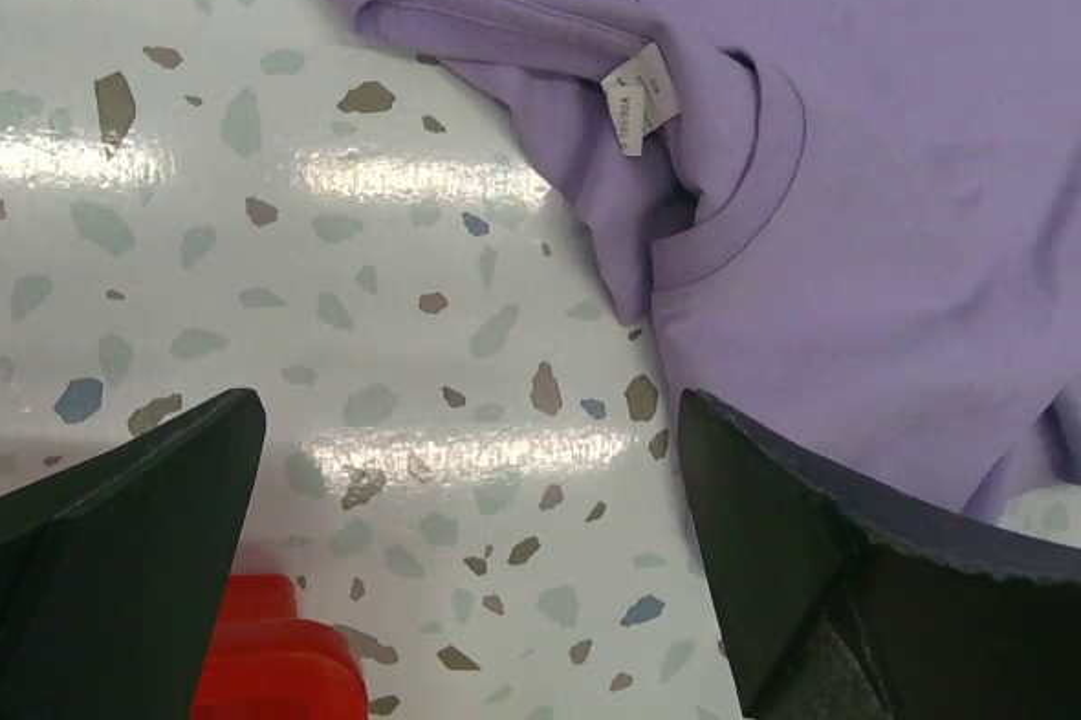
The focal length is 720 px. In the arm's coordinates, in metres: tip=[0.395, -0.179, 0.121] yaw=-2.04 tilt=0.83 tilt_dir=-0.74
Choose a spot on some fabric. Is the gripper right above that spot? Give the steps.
Fabric: pixel (858, 10)
Spot straight below the gripper: (394, 340)
Offset right in the picture: about 0.195 m
Offset up in the picture: about 0.133 m
Picture right, in the arm's axes = (cos(yaw), sin(yaw)) = (cos(-2.04), sin(-2.04)) = (-0.452, -0.892)
Picture up, in the arm's axes = (-sin(yaw), cos(yaw)) = (0.892, -0.452)
Move = offset right * picture right + offset up * picture up = 0.195 * (-0.452, -0.892) + 0.133 * (0.892, -0.452) = (0.030, -0.234) m
Goal = tip + move = (0.395, -0.179) + (0.030, -0.234) = (0.425, -0.413) m
Distance to move = sqrt(0.030^2 + (-0.234)^2) = 0.236 m
Lined up (within 0.02 m)? 0.236 >= 0.02, so no
